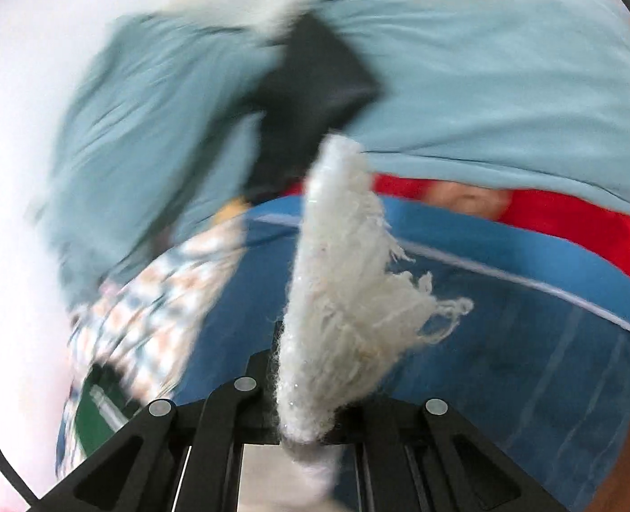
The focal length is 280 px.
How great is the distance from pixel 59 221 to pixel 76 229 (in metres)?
0.042

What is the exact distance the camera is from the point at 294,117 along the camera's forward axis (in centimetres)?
27.6

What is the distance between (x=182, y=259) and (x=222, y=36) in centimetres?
30.3

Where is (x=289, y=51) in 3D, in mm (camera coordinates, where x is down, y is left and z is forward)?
(-268, 29, 291)

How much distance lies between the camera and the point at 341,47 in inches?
9.44

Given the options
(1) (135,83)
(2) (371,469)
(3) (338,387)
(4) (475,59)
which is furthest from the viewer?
(1) (135,83)

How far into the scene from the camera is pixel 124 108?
258 mm

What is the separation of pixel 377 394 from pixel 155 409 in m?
0.069

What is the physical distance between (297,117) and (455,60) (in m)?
0.179

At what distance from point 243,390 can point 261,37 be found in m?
0.439

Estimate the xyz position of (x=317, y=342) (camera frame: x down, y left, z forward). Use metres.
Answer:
(0.023, -0.001, 0.072)

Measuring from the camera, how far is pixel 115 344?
0.932ft

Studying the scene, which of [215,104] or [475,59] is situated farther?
[215,104]

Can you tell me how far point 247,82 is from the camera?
32.8 centimetres

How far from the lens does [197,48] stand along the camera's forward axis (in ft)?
0.848

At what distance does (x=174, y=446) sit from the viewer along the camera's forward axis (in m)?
0.060

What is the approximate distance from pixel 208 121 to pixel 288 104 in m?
0.126

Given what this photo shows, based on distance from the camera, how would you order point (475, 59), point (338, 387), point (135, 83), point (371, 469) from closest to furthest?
point (371, 469)
point (338, 387)
point (475, 59)
point (135, 83)

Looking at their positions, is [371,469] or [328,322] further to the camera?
[328,322]

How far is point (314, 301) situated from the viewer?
2.94 inches

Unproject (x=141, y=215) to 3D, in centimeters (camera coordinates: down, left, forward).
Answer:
(-5.8, 24.5, 33.6)

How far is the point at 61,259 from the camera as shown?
0.407m

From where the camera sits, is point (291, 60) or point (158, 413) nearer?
point (158, 413)
